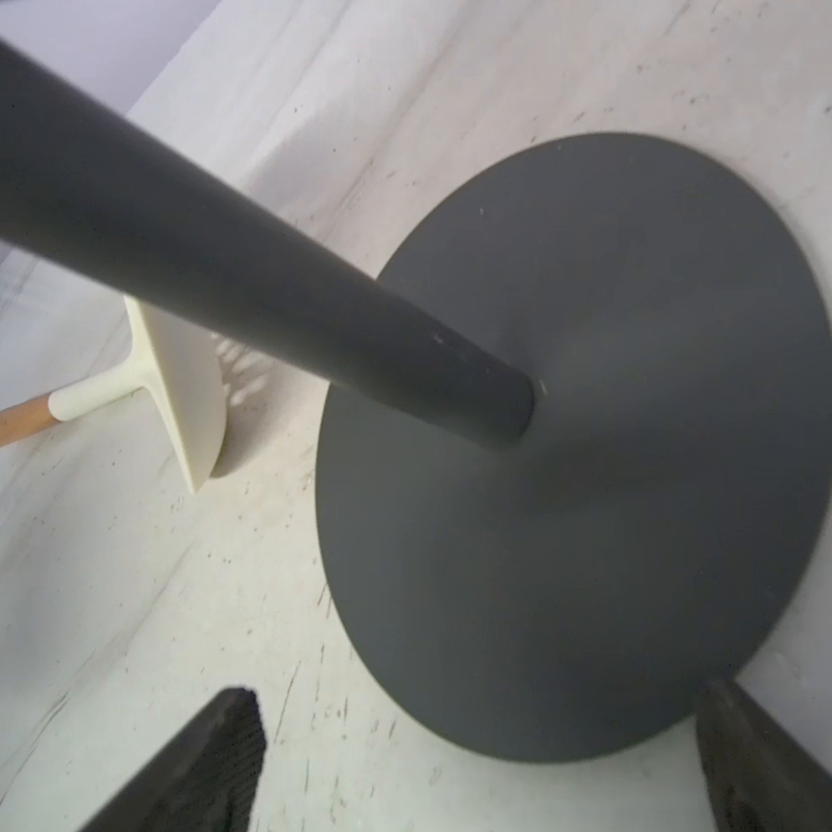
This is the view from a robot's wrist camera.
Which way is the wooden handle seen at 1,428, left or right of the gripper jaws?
Left
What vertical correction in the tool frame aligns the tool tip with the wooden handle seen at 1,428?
9 cm down
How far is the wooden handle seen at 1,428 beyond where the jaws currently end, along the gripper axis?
25 cm
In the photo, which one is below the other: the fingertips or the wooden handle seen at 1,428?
The fingertips
